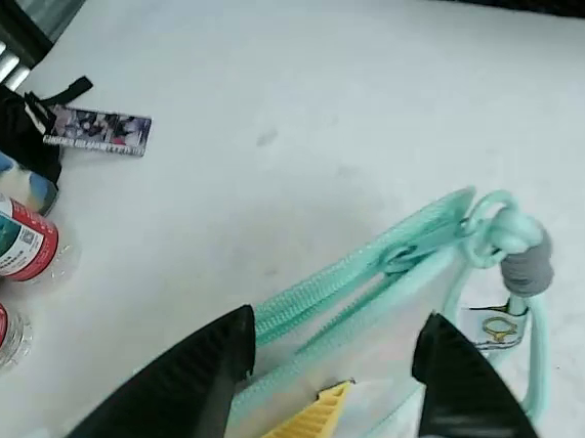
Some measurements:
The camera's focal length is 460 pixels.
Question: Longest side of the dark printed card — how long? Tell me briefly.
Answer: Taking its longest dimension, the dark printed card measures about 96 mm.

